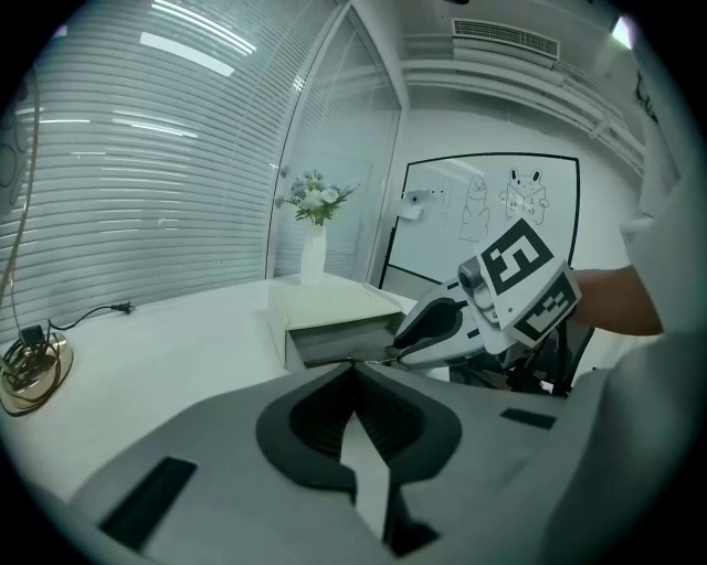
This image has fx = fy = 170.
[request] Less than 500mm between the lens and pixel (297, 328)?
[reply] Yes
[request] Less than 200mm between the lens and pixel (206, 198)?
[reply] No
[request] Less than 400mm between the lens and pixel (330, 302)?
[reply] Yes
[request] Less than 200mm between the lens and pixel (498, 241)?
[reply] Yes
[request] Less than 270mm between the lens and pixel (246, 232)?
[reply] No
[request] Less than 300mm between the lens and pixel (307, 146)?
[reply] No
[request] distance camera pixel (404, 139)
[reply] Roughly 1327mm
